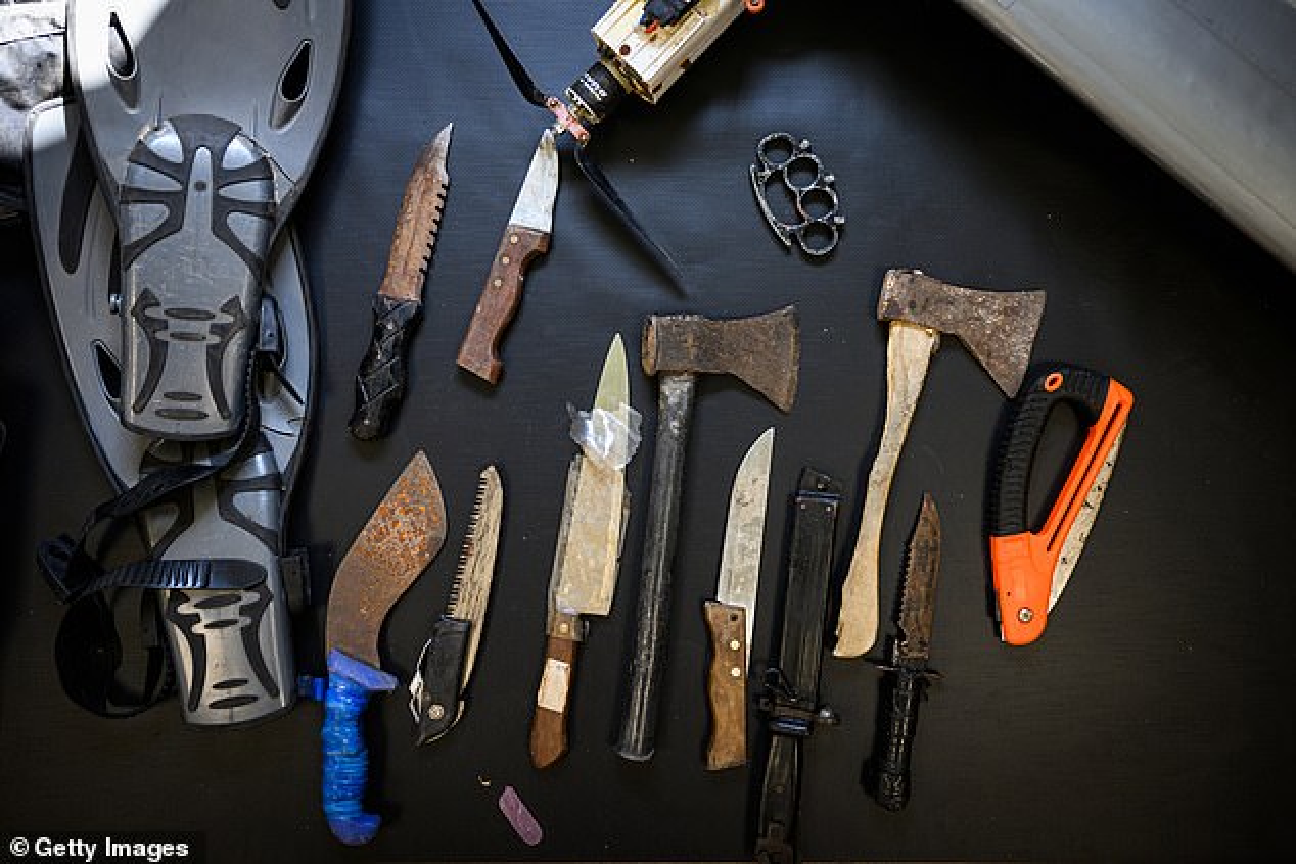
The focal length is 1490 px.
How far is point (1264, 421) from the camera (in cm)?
127.8
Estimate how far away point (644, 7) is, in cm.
119.7
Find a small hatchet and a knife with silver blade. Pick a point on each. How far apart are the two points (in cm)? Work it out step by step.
Small hatchet: pixel (906, 376), depth ≈ 124.8 cm
Knife with silver blade: pixel (585, 560), depth ≈ 124.1 cm
Difference across the image ≈ 31.0 cm
Depth difference = 124.8 - 124.1 = 0.7 cm
Distance = sqrt(difference across the image^2 + depth difference^2) = sqrt(31.0^2 + 0.7^2) = 31.0 cm
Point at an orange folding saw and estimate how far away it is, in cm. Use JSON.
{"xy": [1072, 507], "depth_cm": 124.6}
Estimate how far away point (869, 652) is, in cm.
125.3
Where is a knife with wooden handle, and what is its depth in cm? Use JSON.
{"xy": [736, 609], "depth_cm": 124.1}
